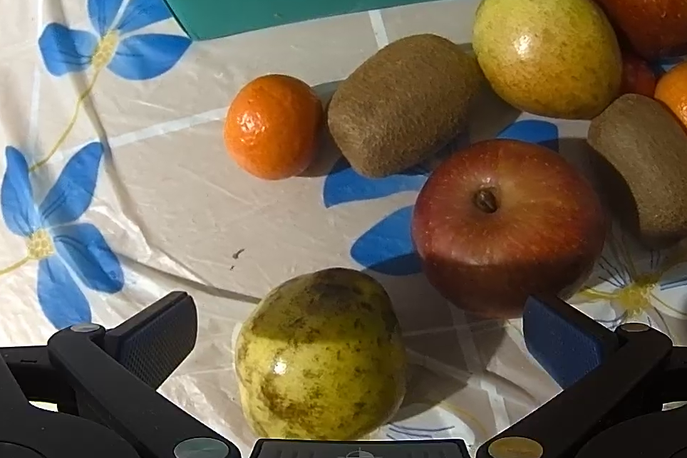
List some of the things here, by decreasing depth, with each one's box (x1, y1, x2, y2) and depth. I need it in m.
- brown kiwi: [327, 33, 482, 177]; 0.201 m
- orange tangerine: [223, 74, 324, 180]; 0.199 m
- red apple: [412, 139, 607, 318]; 0.168 m
- yellow green fruit: [234, 268, 406, 440]; 0.153 m

